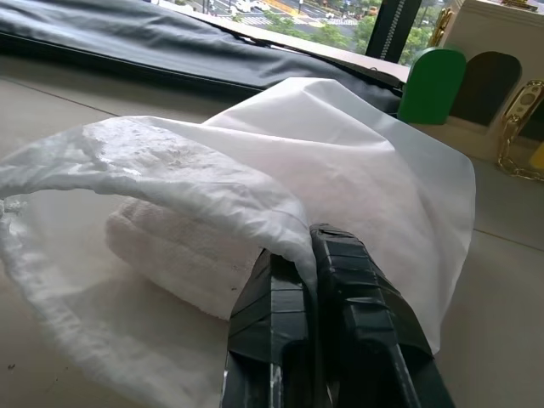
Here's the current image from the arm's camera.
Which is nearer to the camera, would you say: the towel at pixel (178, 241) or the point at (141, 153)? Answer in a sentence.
Depth-wise, of the towel at pixel (178, 241) and the point at (141, 153), the nearer is the point at (141, 153).

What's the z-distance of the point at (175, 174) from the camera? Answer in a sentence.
From where the picture was taken, the point at (175, 174) is about 0.083 m away.

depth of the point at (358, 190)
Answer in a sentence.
From the viewpoint of this photo, the point at (358, 190) is 0.127 m away.

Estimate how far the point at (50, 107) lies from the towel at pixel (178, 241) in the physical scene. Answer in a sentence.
Measured in 3D, the distance from the towel at pixel (178, 241) to the point at (50, 107) is 0.265 m.

